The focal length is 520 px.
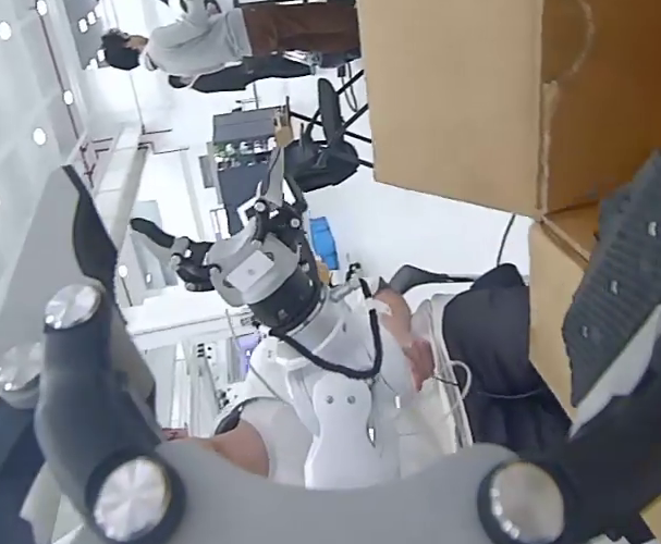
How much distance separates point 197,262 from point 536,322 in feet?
0.878

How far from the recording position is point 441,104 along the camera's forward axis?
1.128 feet

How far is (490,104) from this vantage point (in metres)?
0.304

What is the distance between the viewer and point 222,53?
2647 millimetres

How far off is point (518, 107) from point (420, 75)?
91mm

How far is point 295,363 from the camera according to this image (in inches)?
19.35

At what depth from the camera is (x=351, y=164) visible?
9.898ft

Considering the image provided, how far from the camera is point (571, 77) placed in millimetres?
263

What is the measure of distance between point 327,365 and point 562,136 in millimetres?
281

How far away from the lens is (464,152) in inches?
13.61

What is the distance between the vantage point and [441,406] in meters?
1.048

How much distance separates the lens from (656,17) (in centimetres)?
25.3

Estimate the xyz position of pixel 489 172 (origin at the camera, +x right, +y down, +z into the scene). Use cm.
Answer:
(10.1, -6.3, 33.1)

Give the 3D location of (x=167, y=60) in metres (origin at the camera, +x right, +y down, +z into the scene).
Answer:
(-0.882, -1.084, 2.567)

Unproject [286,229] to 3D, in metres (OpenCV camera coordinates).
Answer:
(-0.041, -0.037, 0.446)
